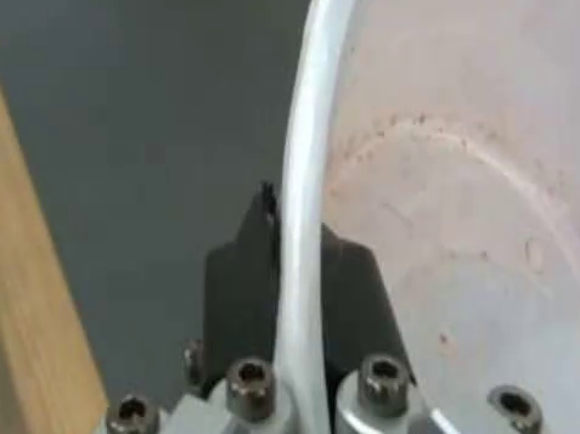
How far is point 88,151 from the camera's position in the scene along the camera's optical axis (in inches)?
12.90

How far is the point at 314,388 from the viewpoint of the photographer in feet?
0.325

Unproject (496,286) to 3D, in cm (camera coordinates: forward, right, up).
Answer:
(21.0, 7.0, -1.8)

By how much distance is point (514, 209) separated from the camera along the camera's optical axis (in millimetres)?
221

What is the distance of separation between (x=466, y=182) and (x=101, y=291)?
175 mm

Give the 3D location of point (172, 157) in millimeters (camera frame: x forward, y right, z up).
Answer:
(341, -70, 26)

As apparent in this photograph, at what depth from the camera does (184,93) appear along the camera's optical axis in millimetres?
370

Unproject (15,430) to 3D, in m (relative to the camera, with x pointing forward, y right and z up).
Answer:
(1.001, -0.493, -0.288)

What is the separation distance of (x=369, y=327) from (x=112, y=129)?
267 millimetres

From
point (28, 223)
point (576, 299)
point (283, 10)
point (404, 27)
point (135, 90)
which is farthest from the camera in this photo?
point (283, 10)

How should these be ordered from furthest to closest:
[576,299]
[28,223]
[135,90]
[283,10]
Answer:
[283,10]
[135,90]
[28,223]
[576,299]

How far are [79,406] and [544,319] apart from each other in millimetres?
189

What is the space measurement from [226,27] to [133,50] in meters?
0.070

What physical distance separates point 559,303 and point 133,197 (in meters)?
0.210

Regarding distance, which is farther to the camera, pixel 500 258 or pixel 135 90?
pixel 135 90

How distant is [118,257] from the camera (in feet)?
0.978

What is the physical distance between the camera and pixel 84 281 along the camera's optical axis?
0.935 feet

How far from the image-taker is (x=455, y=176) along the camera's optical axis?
0.213m

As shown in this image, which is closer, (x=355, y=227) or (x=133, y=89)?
(x=355, y=227)

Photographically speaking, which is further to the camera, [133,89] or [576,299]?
[133,89]

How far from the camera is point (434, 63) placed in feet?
0.660

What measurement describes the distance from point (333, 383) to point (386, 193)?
0.104 metres

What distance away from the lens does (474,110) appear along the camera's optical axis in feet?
0.705
